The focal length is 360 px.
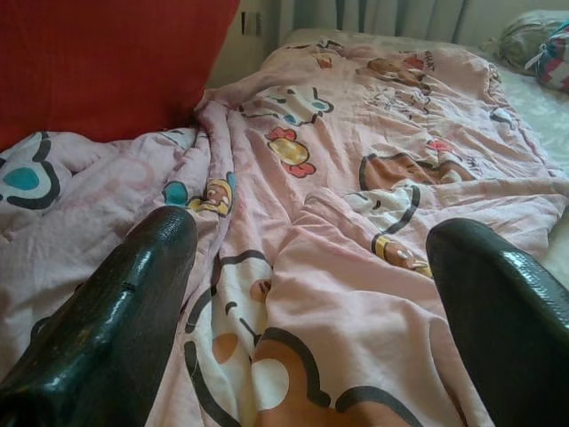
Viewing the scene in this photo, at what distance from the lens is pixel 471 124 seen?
759 millimetres

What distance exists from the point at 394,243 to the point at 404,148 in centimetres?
30.3

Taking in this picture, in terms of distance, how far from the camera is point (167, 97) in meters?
0.576

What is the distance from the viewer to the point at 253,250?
393 mm

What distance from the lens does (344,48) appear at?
106.3cm

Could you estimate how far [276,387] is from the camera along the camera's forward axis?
27.6 cm

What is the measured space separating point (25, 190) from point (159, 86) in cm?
28.3

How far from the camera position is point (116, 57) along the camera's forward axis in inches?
16.17

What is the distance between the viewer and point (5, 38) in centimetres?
28.4

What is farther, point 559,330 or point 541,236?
point 541,236

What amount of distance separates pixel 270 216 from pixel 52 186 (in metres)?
0.232

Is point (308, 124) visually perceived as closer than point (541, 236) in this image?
No

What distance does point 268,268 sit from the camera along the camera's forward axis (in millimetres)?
383

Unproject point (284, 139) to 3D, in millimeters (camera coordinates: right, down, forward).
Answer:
(-2, -128, 618)

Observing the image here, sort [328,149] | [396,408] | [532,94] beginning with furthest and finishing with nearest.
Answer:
[532,94]
[328,149]
[396,408]

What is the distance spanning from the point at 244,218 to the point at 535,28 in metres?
1.167

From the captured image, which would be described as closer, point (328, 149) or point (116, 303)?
point (116, 303)

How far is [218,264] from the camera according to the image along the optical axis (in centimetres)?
38.1

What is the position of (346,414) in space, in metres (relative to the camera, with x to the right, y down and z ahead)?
(0.043, 0.144, 0.251)

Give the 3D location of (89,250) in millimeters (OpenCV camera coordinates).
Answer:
(-174, 33, 314)

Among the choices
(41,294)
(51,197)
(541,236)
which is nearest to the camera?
(41,294)

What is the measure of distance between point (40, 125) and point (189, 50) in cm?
26.9

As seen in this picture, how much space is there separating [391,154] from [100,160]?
45.1 centimetres
